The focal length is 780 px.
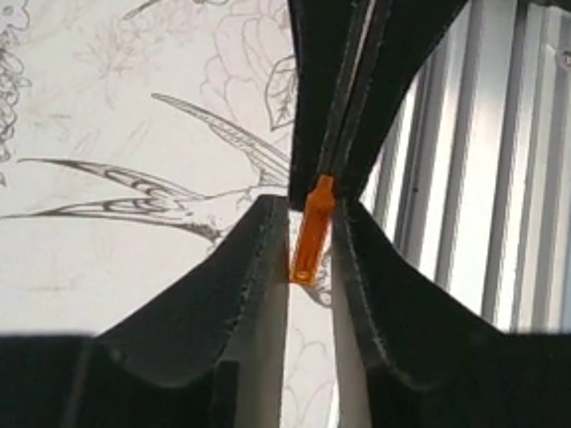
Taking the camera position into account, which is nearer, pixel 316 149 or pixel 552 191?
pixel 316 149

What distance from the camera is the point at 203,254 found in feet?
1.130

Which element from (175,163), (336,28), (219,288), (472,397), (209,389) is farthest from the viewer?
(175,163)

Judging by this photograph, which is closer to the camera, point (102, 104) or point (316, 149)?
point (316, 149)

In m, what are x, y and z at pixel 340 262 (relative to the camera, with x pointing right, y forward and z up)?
(0.008, 0.111, -0.007)

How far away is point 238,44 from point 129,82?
0.055m

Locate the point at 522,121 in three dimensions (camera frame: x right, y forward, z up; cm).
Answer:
(12.8, 41.3, 5.0)

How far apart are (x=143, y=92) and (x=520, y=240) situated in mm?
207

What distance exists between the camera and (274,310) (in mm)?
118

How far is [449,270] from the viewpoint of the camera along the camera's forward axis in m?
0.389

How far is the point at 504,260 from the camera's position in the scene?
0.401 m

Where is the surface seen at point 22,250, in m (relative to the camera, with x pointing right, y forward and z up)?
(-0.105, 0.317, -0.014)

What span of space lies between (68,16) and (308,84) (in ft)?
0.742

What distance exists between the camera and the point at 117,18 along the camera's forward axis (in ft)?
1.116

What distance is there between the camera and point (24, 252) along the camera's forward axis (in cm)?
31.7

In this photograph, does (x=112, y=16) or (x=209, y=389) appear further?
(x=112, y=16)

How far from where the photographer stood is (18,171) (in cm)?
31.9

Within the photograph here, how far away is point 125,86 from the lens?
338 millimetres

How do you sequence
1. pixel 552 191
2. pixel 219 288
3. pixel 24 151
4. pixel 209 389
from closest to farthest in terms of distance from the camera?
pixel 209 389
pixel 219 288
pixel 24 151
pixel 552 191

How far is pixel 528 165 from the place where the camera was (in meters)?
0.412

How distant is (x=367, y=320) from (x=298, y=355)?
27.3 centimetres

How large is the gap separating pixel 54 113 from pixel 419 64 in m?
0.229

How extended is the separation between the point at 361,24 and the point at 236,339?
0.068m
